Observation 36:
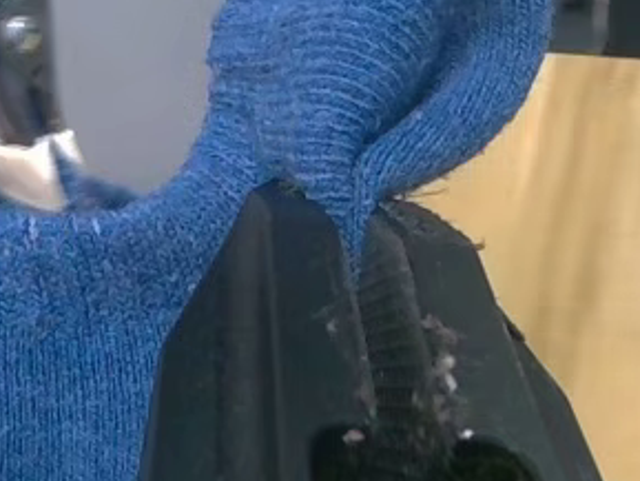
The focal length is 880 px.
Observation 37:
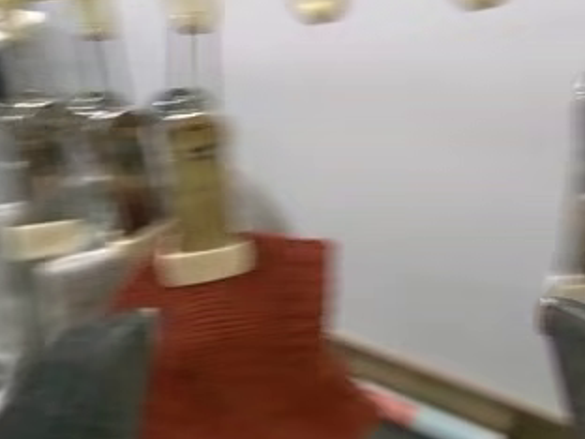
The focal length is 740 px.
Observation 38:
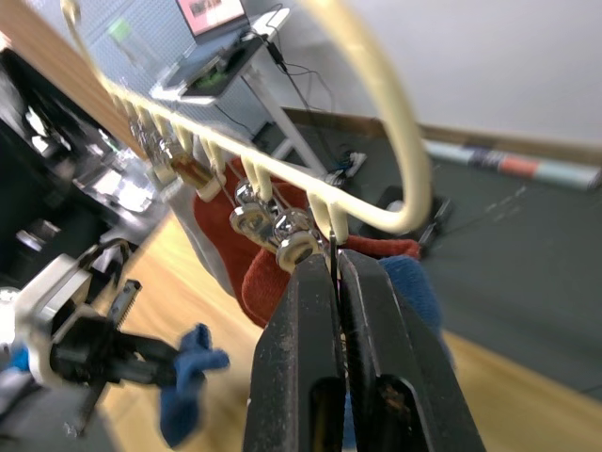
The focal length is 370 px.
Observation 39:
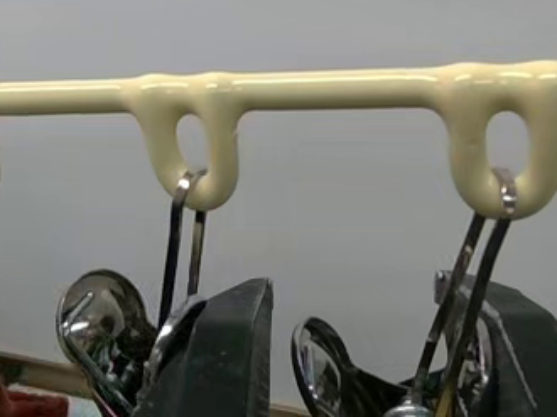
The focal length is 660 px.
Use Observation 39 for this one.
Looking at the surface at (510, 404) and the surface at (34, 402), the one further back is the surface at (34, 402).
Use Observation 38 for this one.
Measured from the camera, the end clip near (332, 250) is 9.4 centimeters away.
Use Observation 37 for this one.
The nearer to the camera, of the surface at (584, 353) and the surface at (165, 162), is the surface at (584, 353).
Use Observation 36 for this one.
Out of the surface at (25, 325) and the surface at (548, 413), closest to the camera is the surface at (548, 413).
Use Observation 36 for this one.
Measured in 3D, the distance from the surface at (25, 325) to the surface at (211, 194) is 2.5 centimeters.
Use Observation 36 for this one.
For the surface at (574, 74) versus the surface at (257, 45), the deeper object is the surface at (574, 74).
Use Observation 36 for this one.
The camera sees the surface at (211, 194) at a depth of 10.0 centimeters.
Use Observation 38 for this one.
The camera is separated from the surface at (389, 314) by 6.8 centimeters.
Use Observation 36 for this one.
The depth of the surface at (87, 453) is 9.4 centimeters.
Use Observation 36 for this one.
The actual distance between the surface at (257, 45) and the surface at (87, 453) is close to 4.8 centimeters.
